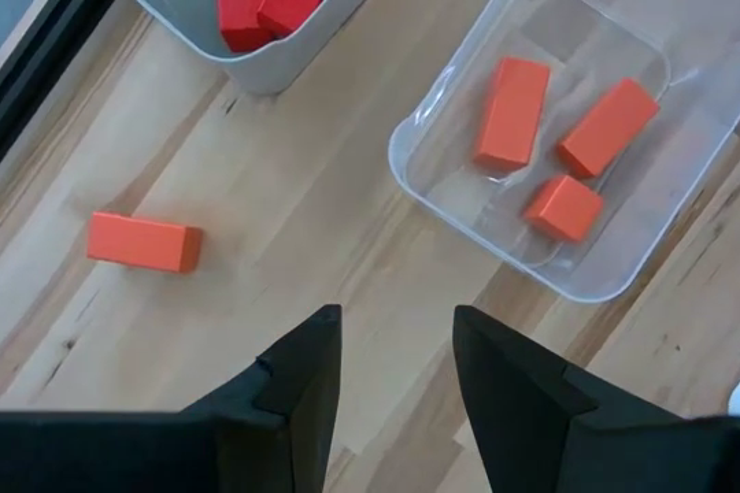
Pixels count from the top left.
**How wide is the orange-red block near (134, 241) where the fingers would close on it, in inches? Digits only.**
1.1

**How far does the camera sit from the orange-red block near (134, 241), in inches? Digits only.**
10.7

